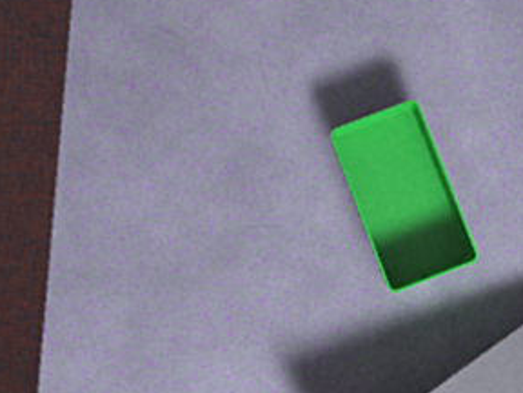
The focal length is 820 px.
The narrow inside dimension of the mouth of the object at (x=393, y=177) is 57 mm.
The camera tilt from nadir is 7°.
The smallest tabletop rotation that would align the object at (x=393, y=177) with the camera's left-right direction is 70°.
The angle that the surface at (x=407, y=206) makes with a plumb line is 90°.
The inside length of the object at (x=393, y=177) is 106 mm.
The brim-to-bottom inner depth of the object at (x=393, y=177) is 32 mm.
